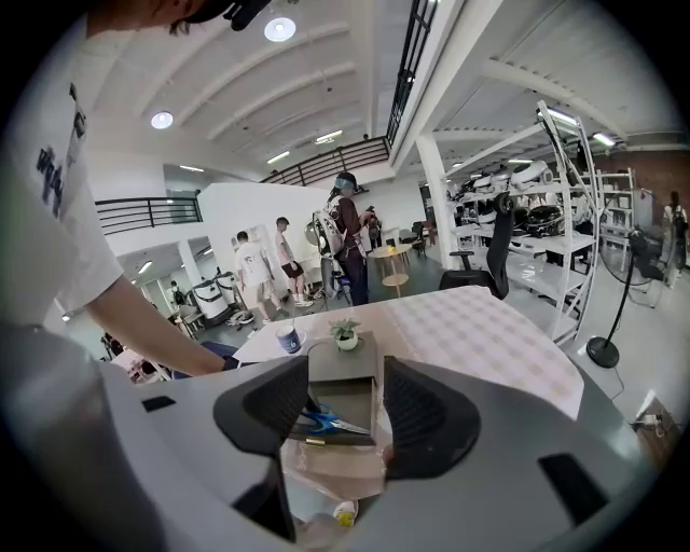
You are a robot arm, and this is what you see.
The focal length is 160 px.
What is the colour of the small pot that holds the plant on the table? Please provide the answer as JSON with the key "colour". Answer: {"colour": "white"}
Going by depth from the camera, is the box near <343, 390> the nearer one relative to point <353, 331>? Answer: Yes
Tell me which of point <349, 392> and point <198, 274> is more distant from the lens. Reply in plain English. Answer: Point <198, 274>.
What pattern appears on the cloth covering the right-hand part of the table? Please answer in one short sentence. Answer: The cloth has a checked pattern.
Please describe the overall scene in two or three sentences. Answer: The photo shows a spacious indoor workspace with a high, pale ceiling and a railed upper level. In the foreground, a gripper is positioned at a table that holds a small potted plant, a cup and a dark tray. Several people stand in the background, and white shelving filled with equipment and a standing fan are on the right.
